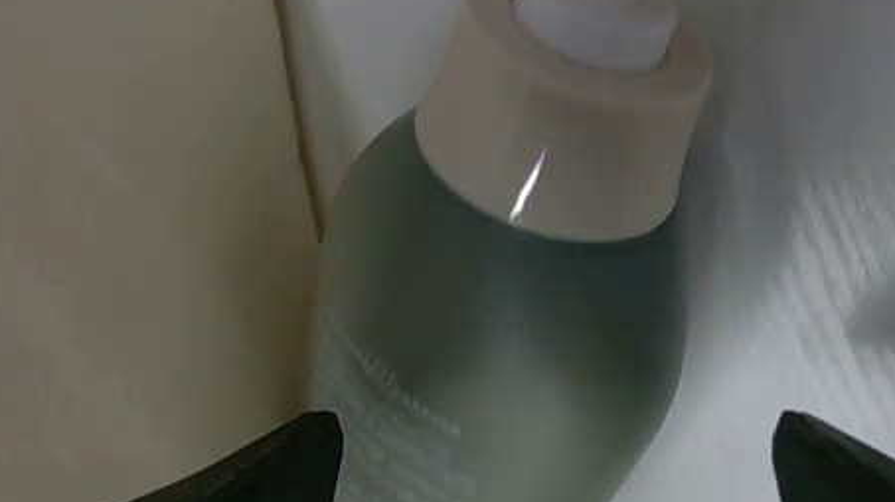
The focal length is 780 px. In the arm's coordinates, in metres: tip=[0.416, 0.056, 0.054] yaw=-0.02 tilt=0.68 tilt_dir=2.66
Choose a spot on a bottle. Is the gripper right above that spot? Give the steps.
Bottle: at (500, 321)
Going straight down, the gripper lands at: (553, 431)
Gap right in the image ~ -0.005 m
Gap up in the image ~ 0.028 m
Image right, in the arm's axes = (cos(yaw), sin(yaw)) = (cos(-0.02), sin(-0.02)) = (1.000, -0.020)
Image up, in the arm's axes = (-sin(yaw), cos(yaw)) = (0.020, 1.000)
Move = gap right * image right + gap up * image up = -0.005 * (1.000, -0.020) + 0.028 * (0.020, 1.000) = (-0.004, 0.028) m
Target = tip + move = (0.416, 0.056) + (-0.004, 0.028) = (0.412, 0.084) m
Length of the move = sqrt((-0.004)**2 + 0.028**2) = 0.028 m
Lined up (within 0.02 m)? 0.028 >= 0.02, so no
